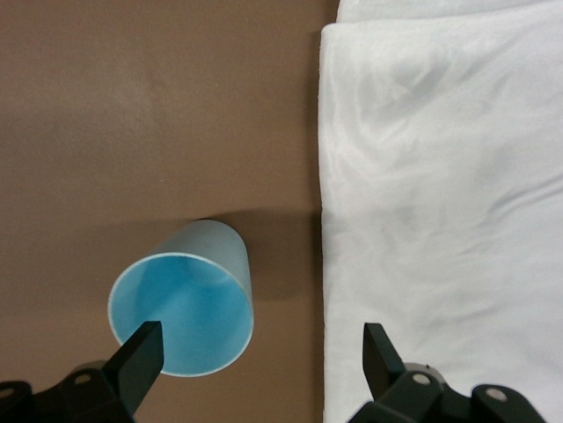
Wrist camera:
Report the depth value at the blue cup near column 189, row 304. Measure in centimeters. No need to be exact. 24 centimetres
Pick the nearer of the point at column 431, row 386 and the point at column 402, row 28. the point at column 431, row 386
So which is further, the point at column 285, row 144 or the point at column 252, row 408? the point at column 252, row 408
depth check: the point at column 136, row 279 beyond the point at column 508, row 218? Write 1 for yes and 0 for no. 0
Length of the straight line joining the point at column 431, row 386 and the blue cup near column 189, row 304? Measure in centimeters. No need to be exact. 18 centimetres
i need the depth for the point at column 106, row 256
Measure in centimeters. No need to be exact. 26 centimetres
